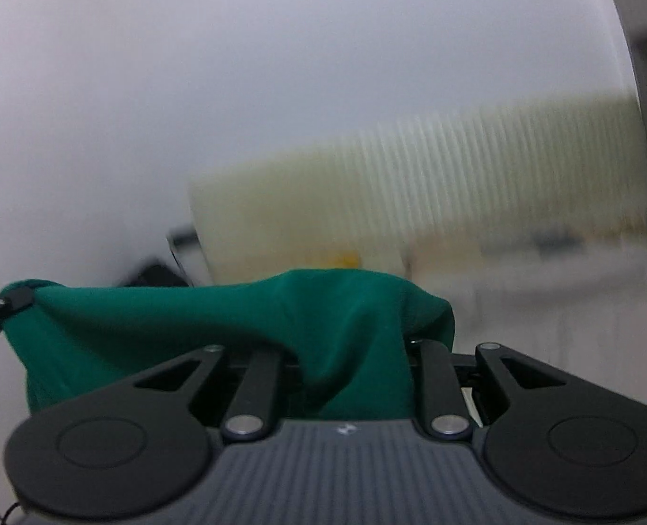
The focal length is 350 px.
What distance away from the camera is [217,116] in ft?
3.997

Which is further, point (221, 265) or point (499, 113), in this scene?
point (221, 265)

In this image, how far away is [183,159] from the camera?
1307 millimetres

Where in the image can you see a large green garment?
[229,316]

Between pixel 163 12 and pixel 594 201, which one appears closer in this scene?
pixel 594 201

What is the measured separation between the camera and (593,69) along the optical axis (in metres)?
0.875

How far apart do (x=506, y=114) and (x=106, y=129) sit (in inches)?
65.33

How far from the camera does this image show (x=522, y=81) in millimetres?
962

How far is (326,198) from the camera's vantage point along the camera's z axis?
1171mm

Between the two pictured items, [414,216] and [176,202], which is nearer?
[414,216]

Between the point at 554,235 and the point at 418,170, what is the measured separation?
0.506 m

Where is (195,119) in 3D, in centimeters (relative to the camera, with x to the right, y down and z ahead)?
(-51.5, -55.4, 124.0)

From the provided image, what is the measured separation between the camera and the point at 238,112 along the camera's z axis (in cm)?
119.9

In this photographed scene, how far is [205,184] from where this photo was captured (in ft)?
4.152

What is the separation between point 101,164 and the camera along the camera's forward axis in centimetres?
135.8

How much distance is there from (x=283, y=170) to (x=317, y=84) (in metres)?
0.331

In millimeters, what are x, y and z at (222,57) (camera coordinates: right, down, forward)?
(-403, -772, 1133)

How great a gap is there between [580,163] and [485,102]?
1.305 feet
